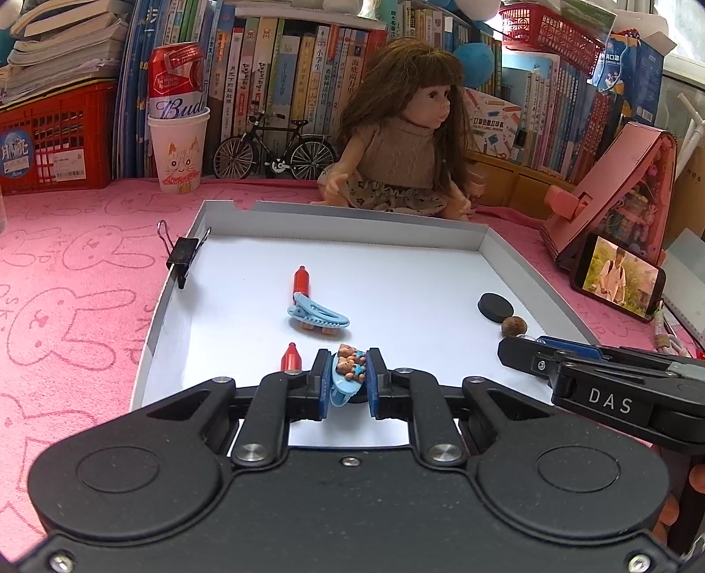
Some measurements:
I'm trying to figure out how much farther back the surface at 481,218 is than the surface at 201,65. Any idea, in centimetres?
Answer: 19.2
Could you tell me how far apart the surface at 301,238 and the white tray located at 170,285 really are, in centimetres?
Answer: 14.7
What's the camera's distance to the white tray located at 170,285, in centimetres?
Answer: 17.7
